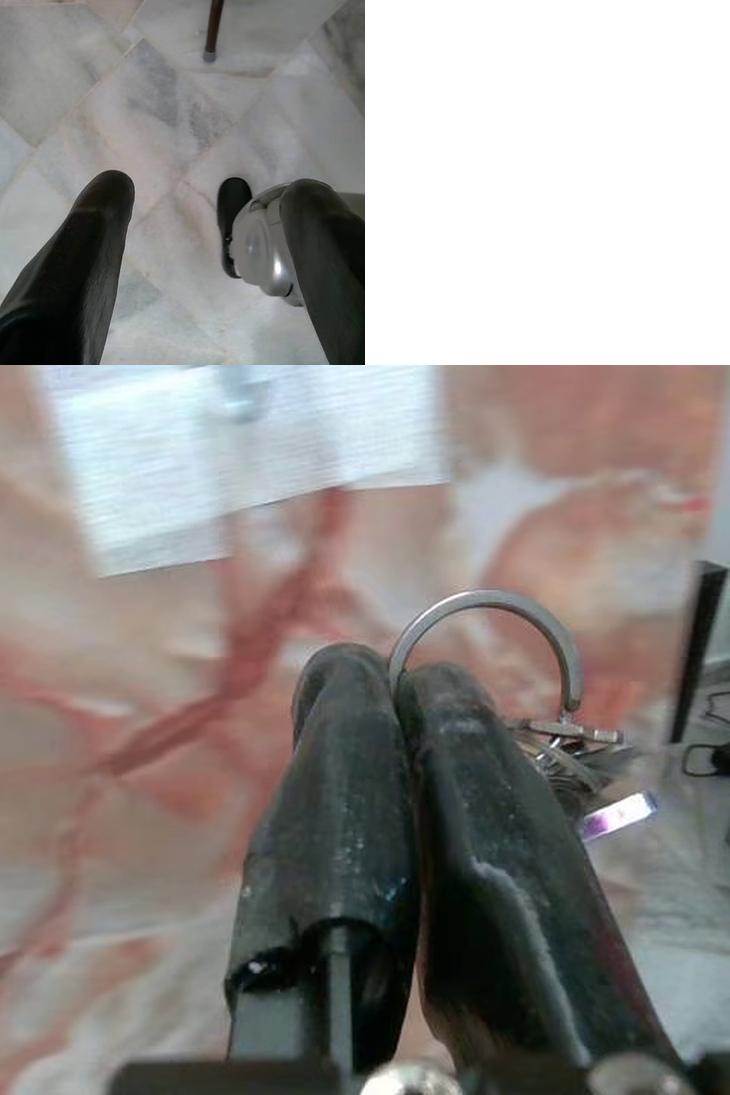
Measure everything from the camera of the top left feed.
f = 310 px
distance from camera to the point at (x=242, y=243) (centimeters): 28.9
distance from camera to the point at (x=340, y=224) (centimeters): 7.3
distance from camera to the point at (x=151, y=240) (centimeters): 63.9
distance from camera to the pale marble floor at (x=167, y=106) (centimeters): 63.5
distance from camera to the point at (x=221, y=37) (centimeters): 62.5
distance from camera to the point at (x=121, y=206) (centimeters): 8.9
